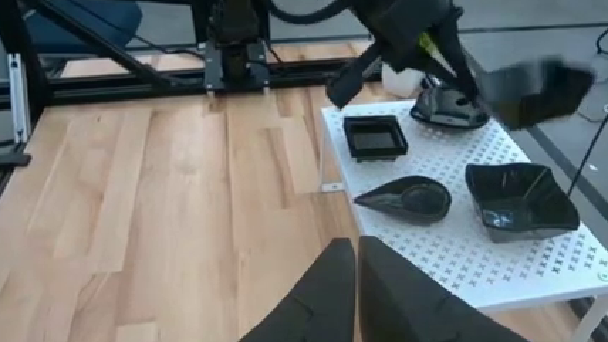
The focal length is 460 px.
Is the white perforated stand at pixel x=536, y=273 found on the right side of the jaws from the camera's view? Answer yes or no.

yes

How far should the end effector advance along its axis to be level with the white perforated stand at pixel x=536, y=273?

254 millimeters

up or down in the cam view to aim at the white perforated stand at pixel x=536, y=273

down

